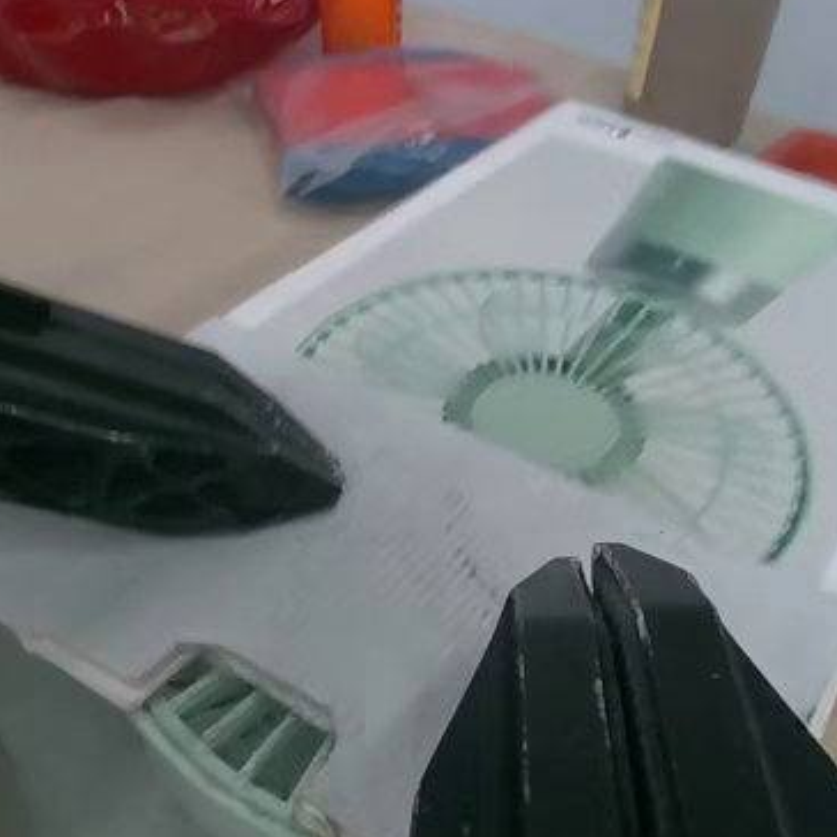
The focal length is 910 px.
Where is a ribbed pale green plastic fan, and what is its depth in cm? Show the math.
Location: (592, 380)
Edge pixels: (397, 287), (809, 476)
Apparent size = sqrt((809 - 397)^2 + (476 - 287)^2) = 453 px
Actual size: about 10.5 cm
Distance = focal length * actual size / apparent size = 910 * 10.5 / 453 = 21.1 cm
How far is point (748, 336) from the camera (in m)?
0.217
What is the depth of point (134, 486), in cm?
13.8
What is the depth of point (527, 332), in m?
0.211
